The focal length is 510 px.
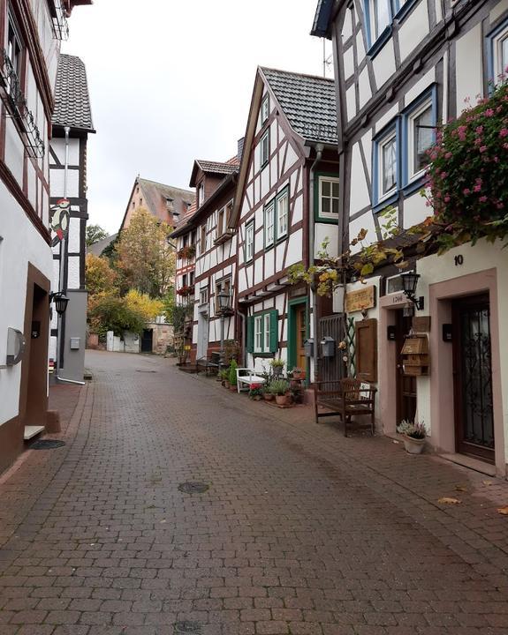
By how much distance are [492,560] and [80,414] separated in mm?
8439

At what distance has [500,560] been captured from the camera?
3840 millimetres

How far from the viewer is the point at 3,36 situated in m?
5.59

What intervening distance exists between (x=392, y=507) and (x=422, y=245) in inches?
133

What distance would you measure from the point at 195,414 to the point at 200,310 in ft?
45.0

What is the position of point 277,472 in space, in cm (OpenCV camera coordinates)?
(30, 192, 631)

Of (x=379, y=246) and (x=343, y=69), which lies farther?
(x=343, y=69)

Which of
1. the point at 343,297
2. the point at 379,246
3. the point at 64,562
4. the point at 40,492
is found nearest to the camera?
the point at 64,562

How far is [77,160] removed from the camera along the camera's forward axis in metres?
16.2

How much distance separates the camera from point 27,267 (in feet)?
22.5

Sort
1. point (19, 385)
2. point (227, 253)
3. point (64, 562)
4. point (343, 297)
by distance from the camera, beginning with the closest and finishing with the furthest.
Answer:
point (64, 562), point (19, 385), point (343, 297), point (227, 253)

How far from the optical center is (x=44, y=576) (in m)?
3.45

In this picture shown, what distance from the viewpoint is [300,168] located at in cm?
1265

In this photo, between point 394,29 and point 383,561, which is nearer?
point 383,561

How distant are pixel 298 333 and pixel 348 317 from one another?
3.43 meters

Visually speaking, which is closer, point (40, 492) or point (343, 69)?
point (40, 492)

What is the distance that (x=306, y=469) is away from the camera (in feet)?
21.3

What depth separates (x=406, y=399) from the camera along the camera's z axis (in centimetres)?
835

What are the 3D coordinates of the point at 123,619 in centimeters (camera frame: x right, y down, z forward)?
(-75, 174, 293)

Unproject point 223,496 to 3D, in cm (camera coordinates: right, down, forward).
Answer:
(-32, 185, 524)

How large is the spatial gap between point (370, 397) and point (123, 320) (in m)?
29.1

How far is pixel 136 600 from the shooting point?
314cm

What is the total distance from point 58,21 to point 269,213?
313 inches
